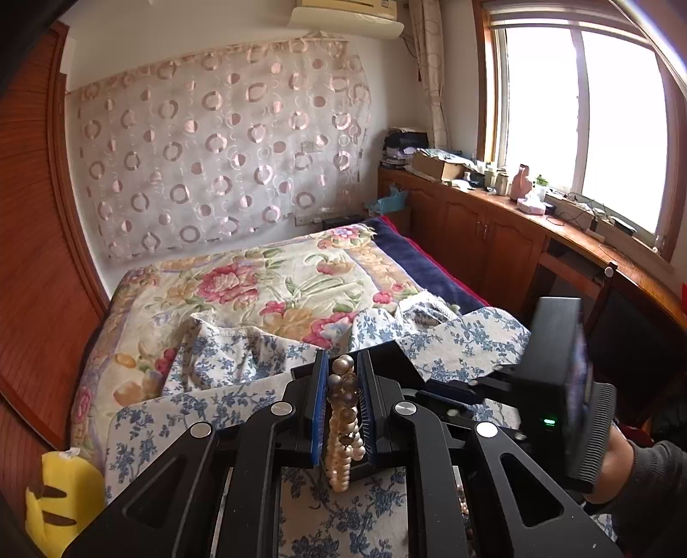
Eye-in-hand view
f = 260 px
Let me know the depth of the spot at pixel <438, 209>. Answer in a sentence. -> From the lens, the spot at pixel <438, 209> is about 1.617 m away.
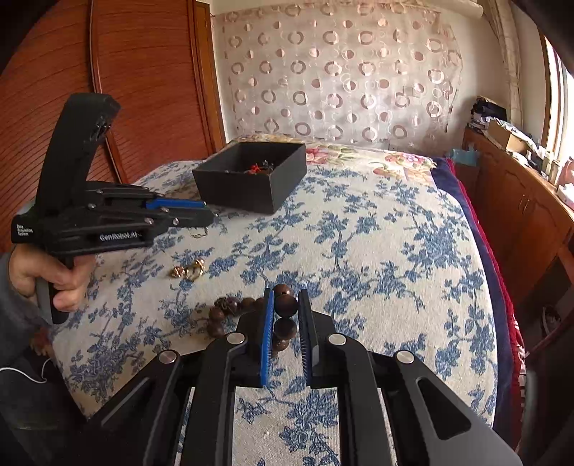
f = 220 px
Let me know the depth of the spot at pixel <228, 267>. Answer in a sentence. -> From the lens, the spot at pixel <228, 267> is about 0.219 m away.
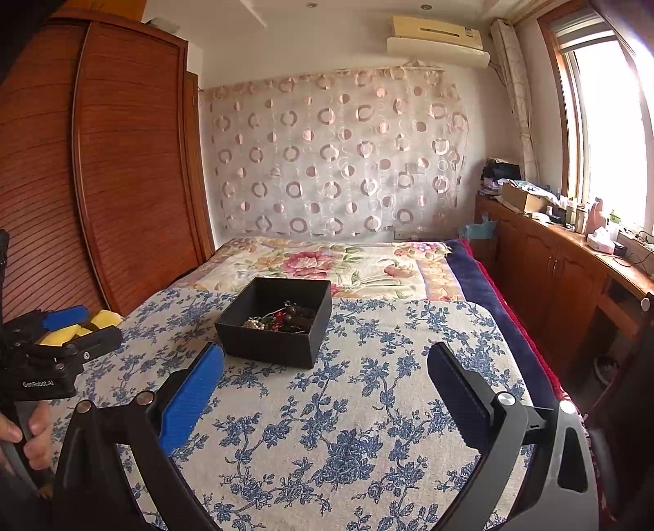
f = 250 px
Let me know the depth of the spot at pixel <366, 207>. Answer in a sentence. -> From the lens, the spot at pixel <366, 207> is about 2.070 m away.
